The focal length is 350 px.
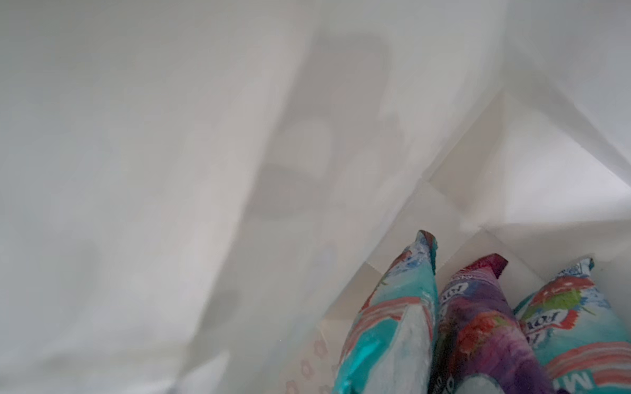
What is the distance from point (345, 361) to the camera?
92 millimetres

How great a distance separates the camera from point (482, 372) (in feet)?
0.449

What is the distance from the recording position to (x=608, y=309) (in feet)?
0.563

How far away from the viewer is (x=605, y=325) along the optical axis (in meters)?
0.163

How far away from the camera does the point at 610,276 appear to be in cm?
18.4

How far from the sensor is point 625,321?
0.172 metres

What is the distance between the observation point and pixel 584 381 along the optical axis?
0.138 meters

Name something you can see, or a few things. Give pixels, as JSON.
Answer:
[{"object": "purple pouch", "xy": [497, 377]}]
